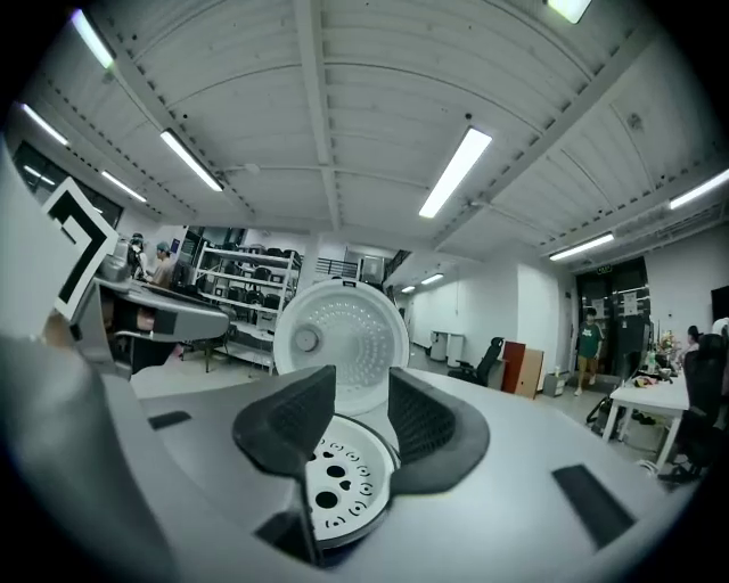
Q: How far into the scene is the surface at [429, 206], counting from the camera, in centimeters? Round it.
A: ~176 centimetres
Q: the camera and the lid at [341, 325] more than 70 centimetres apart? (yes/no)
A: no
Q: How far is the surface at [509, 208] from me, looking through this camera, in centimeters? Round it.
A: ~190 centimetres
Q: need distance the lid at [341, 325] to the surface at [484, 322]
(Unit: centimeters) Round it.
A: ~367 centimetres
